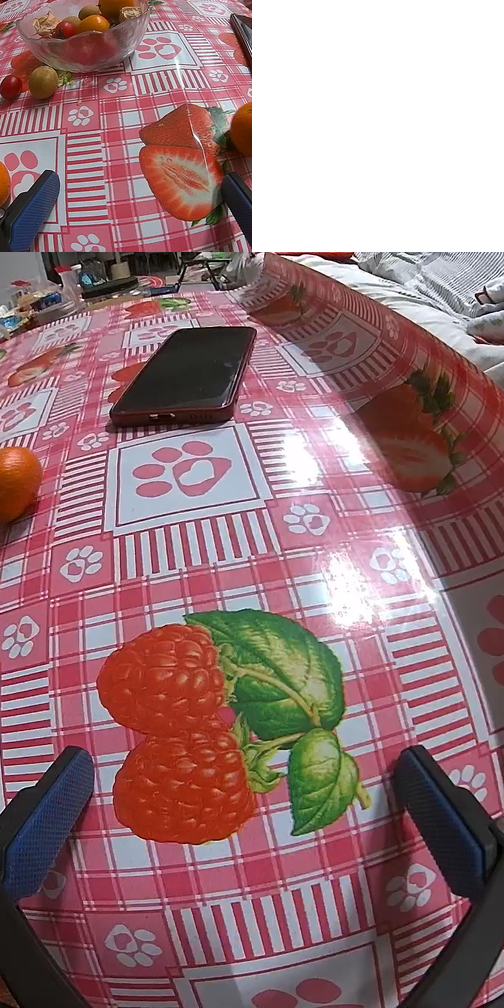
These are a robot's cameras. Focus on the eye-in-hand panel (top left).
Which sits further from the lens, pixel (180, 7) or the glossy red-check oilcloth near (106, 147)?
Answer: Pixel (180, 7)
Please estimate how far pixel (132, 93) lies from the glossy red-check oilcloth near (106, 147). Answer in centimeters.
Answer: 5.1 cm
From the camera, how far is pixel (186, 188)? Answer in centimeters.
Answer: 11.1 cm
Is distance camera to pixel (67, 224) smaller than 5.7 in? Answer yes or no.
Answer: Yes
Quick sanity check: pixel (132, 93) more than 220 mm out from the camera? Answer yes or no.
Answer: No
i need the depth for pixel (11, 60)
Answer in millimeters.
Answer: 197 mm
